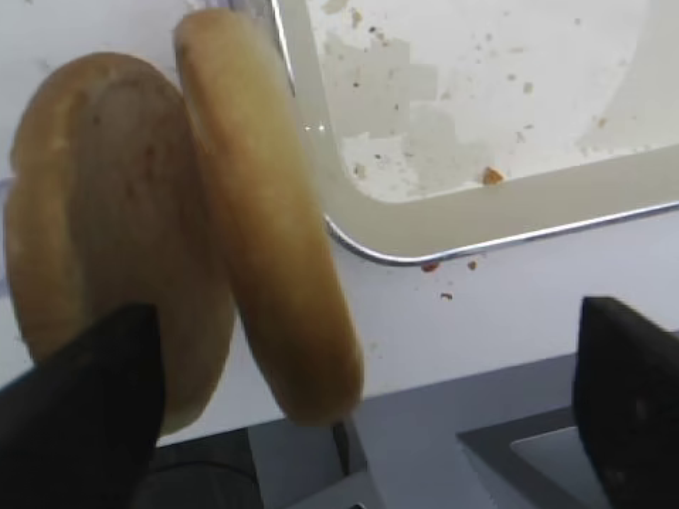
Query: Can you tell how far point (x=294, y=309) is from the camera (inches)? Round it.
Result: roughly 5 in
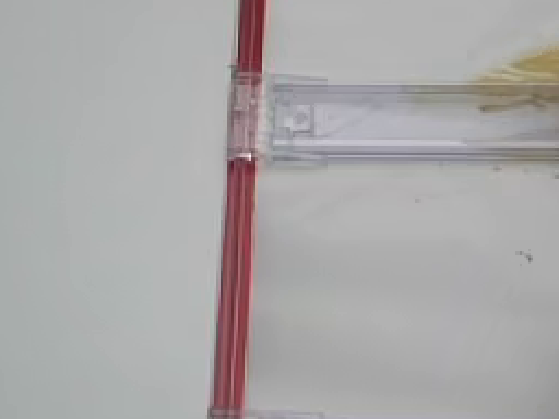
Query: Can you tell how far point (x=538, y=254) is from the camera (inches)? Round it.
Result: roughly 15 in
